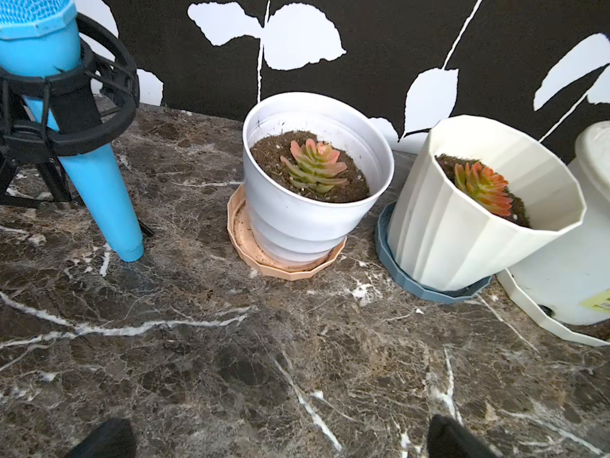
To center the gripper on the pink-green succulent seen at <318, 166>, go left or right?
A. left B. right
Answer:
B
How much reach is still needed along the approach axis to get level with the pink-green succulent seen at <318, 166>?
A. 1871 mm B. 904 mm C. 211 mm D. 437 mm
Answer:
C
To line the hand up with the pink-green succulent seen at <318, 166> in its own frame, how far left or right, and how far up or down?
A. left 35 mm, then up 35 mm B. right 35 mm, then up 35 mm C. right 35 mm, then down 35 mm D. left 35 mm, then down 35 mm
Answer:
B
